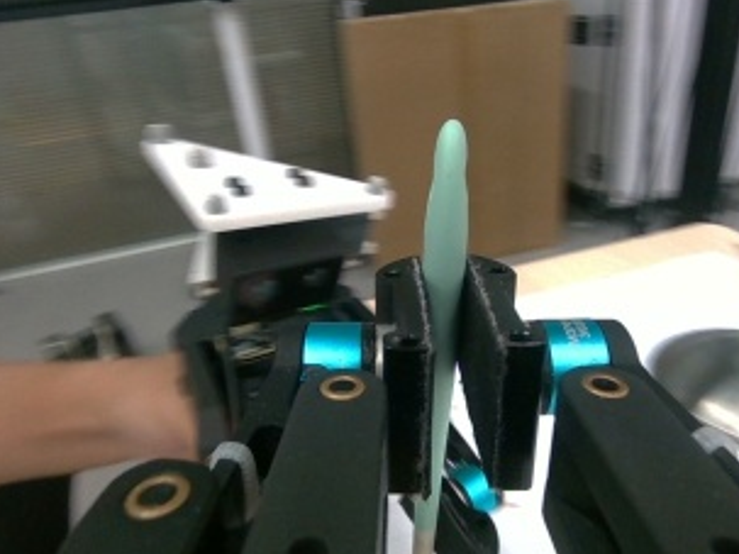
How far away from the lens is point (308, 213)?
167 millimetres

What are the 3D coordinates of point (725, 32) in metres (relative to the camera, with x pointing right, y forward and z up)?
(0.811, 1.179, 0.556)

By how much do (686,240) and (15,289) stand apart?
8.953 ft

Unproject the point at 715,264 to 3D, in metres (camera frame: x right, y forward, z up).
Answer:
(0.377, 0.562, 0.013)

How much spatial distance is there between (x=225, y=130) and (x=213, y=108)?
0.108 m

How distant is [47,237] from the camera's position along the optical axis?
2.452 meters

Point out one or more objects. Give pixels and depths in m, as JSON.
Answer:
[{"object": "green shaft", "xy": [447, 198], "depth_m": 0.094}]

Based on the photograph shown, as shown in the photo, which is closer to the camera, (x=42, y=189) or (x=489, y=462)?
(x=489, y=462)

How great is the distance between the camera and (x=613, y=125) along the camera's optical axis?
2.037m

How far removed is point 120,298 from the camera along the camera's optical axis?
2.245 meters

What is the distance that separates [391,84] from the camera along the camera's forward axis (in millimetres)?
1728

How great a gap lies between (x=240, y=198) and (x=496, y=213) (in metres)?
1.923

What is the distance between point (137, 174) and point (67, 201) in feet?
1.083

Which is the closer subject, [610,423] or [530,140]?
[610,423]

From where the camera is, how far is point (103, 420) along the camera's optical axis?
25.6cm

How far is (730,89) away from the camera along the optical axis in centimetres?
122.3

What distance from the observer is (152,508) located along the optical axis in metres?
0.052

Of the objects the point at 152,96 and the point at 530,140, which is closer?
the point at 530,140
